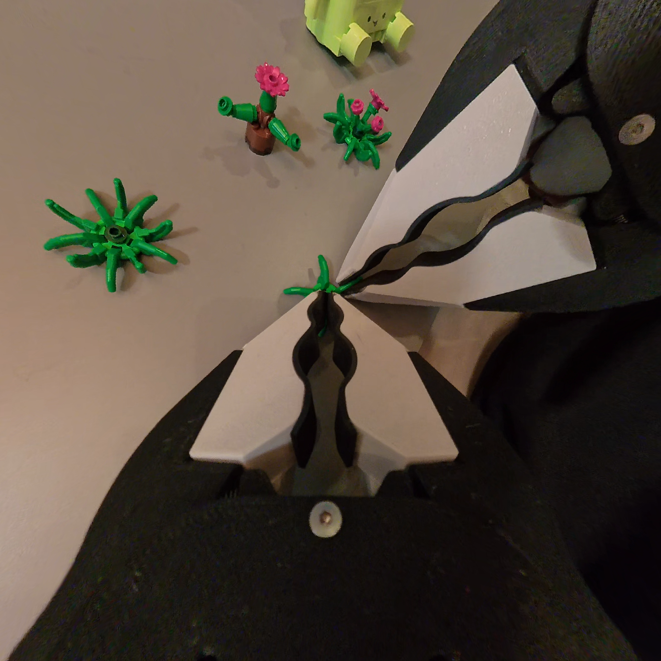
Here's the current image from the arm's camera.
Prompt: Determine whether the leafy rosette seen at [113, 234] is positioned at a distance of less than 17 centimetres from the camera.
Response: yes

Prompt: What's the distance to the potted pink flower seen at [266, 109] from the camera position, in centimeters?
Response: approximately 13.5 centimetres

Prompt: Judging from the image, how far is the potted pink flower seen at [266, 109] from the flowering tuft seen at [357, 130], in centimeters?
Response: approximately 6.7 centimetres

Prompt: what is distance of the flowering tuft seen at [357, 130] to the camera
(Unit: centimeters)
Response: approximately 17.7 centimetres

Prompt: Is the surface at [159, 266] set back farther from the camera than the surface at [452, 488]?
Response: yes

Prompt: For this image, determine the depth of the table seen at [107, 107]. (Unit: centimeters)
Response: approximately 12.9 centimetres

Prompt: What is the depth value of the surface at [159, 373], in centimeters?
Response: approximately 12.0 centimetres

